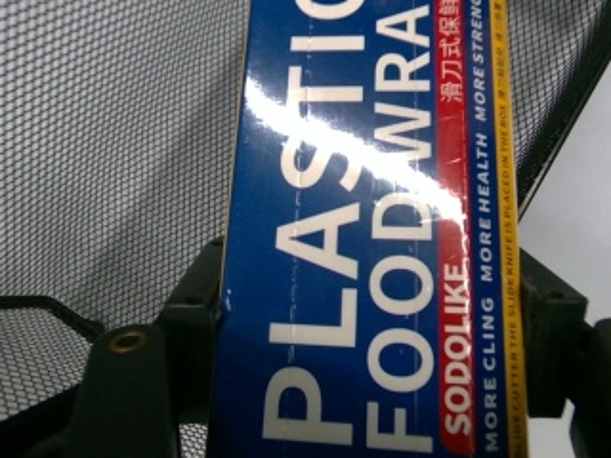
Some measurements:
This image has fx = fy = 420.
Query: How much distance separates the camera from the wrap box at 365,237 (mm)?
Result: 70 millimetres
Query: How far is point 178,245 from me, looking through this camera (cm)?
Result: 23 centimetres
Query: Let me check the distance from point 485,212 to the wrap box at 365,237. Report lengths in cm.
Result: 2 centimetres
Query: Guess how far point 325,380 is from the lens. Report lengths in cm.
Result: 7 centimetres
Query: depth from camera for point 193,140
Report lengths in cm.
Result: 24 centimetres
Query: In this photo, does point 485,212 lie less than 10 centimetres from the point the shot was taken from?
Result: yes
